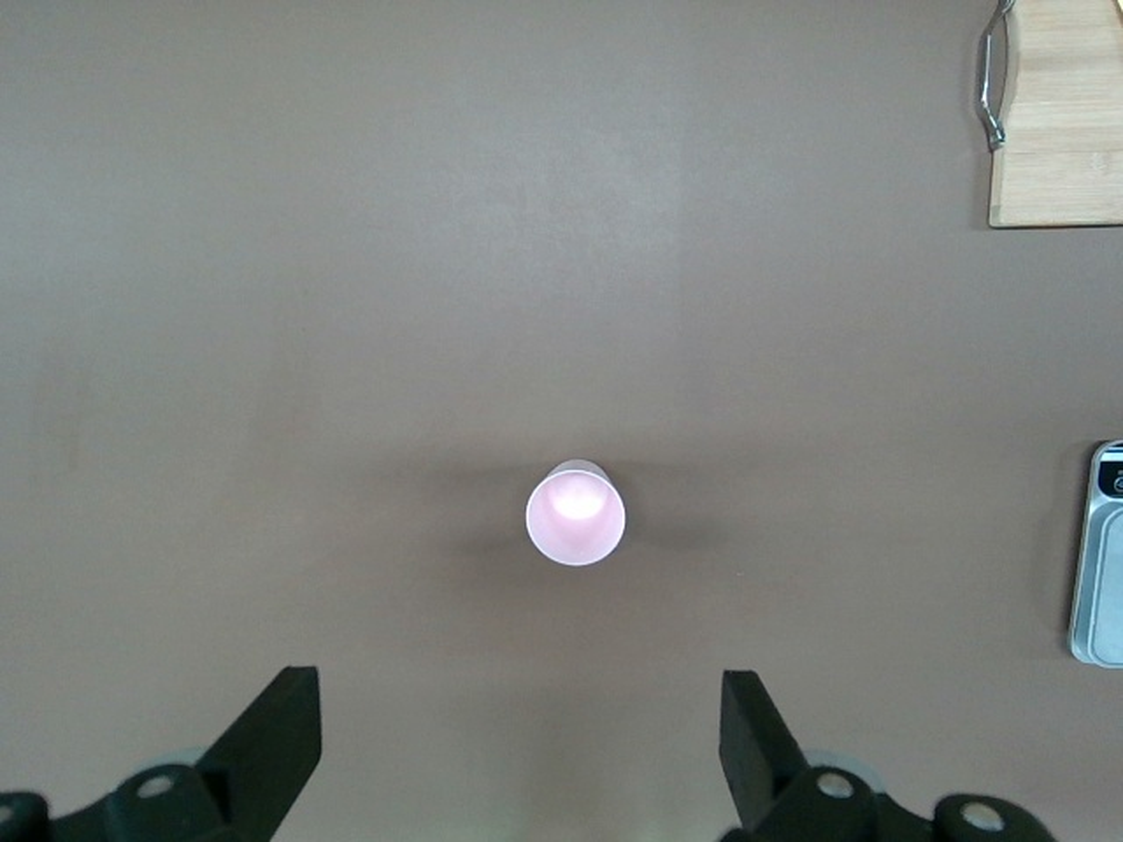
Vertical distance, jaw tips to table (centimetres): 43.2
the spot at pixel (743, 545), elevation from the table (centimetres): 0.0
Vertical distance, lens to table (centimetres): 58.2
